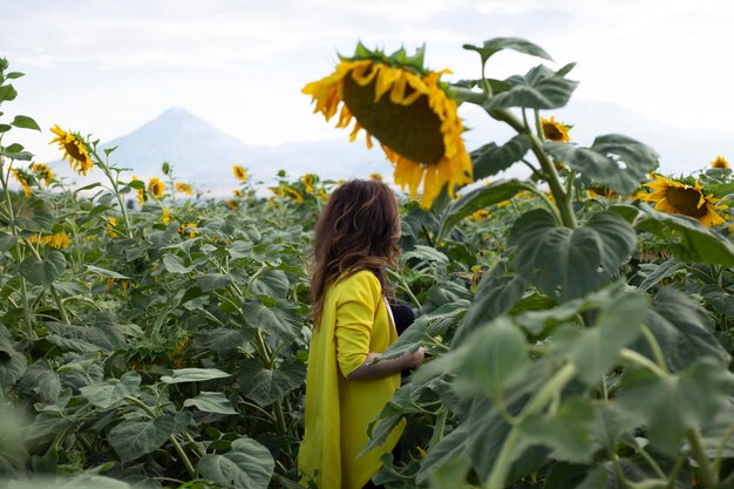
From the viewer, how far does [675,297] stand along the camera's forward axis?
3.03 ft

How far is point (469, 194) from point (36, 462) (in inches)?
43.1

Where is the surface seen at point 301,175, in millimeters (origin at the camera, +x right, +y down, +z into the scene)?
(-484, -514, 5973)

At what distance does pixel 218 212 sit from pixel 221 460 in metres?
2.93

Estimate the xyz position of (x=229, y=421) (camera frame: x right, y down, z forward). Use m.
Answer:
(-0.46, 0.59, 2.67)

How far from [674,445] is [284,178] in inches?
225

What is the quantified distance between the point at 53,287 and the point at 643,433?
1717mm

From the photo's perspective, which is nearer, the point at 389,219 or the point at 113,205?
the point at 389,219

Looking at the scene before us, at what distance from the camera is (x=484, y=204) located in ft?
3.44

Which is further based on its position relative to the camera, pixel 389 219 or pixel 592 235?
pixel 389 219

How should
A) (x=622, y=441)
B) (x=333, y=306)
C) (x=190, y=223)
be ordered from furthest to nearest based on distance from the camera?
1. (x=190, y=223)
2. (x=333, y=306)
3. (x=622, y=441)

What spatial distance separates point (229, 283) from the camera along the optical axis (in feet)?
7.41

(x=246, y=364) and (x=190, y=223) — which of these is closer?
(x=246, y=364)

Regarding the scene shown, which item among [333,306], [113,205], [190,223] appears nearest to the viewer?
[333,306]

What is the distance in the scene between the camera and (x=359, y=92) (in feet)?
3.07

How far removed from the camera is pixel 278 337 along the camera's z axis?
2.21 metres

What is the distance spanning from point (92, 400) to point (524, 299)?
85 cm

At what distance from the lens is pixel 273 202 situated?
684 centimetres

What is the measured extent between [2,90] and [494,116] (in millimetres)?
1606

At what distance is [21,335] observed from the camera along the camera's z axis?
2.28 meters

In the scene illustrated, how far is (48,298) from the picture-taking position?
2688 millimetres

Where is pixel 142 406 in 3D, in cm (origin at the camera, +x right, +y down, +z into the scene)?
(-48, 35, 171)

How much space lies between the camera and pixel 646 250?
104 inches
